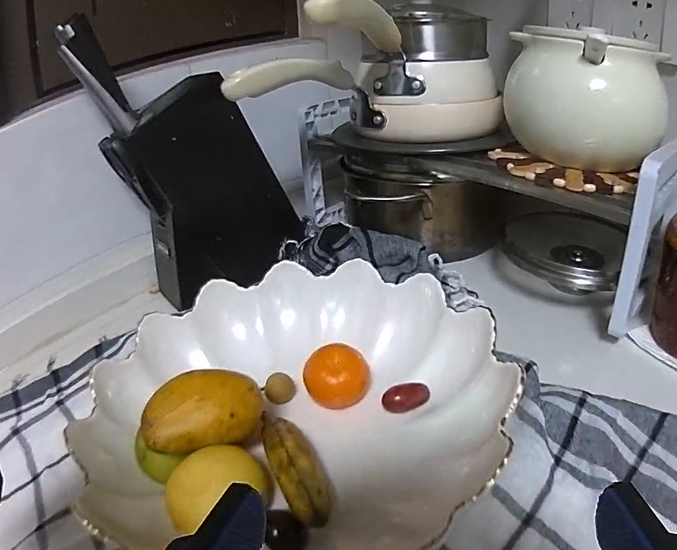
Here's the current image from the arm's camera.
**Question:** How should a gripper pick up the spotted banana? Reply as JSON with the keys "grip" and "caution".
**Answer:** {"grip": "close gently across the middle of its length", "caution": "use light force, as it is soft and bruises easily"}

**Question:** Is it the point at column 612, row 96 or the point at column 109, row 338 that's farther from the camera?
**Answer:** The point at column 109, row 338 sits farther back.

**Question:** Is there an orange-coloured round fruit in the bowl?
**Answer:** Yes, there is one.

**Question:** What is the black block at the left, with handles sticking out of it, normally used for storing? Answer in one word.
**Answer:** Knives

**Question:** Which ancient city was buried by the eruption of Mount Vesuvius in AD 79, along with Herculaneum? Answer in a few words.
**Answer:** Pompeii, in Italy

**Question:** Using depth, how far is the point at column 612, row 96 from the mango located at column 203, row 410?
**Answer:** ~0.380 m

